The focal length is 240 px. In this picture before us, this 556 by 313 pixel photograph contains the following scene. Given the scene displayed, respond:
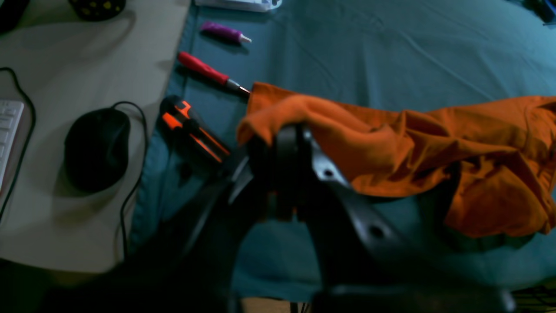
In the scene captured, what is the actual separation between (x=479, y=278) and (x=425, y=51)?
1.174ft

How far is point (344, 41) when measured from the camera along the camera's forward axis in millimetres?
406

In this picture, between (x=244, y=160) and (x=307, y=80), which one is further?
(x=307, y=80)

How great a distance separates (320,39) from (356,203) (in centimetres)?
39.9

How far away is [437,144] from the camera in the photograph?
0.851 feet

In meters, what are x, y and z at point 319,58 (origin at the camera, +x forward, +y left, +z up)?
(0.388, -0.060, 0.166)

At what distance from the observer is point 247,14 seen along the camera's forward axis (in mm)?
411

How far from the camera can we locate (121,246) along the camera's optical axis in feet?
0.88

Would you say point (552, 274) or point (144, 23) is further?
point (144, 23)

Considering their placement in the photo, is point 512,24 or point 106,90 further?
point 512,24

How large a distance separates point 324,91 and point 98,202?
0.34 metres

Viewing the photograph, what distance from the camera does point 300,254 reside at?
27.6cm

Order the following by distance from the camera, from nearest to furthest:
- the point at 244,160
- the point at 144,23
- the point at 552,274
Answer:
the point at 244,160, the point at 552,274, the point at 144,23

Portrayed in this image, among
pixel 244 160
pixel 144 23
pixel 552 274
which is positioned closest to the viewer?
pixel 244 160

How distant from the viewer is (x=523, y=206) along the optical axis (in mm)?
242

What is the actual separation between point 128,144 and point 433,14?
22.55 inches

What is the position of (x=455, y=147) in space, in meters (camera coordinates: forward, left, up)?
(0.260, -0.192, 0.013)

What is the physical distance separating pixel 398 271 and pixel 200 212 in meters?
0.05

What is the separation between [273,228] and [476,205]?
0.23 meters

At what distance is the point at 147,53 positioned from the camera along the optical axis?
36.6 cm

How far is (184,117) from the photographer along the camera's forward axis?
0.31 metres

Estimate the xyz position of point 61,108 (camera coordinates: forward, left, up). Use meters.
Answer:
(0.322, 0.306, 0.071)

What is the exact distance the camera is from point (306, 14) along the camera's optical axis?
0.42 m
